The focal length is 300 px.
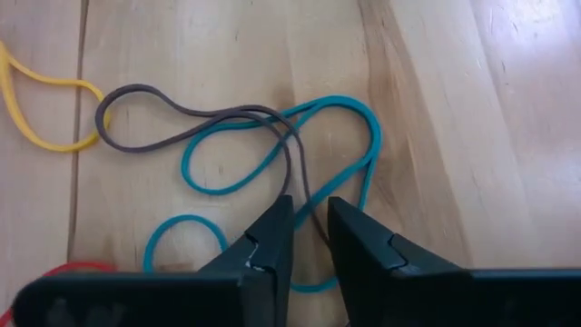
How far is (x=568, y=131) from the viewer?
12.3 cm

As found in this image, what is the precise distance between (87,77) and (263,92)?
6.9 centimetres

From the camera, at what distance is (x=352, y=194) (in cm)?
11.1

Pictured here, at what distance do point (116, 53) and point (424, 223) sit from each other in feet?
0.451

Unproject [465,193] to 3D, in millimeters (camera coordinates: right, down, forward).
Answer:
(69, 12, 114)

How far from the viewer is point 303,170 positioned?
0.111m

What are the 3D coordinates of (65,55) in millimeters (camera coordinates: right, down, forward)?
(-88, -42, 116)

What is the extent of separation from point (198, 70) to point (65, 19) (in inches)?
2.32

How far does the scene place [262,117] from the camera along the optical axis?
0.379ft

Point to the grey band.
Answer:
[196, 114]

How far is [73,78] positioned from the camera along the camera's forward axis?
0.114 metres

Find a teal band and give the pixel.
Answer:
(271, 159)

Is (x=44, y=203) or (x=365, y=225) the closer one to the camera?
(x=365, y=225)

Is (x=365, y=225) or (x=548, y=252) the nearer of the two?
(x=365, y=225)

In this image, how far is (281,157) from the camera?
0.113 metres

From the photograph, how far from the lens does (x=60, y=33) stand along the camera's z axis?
11.8 centimetres

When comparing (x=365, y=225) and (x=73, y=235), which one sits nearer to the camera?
(x=365, y=225)

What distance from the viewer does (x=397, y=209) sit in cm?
11.1
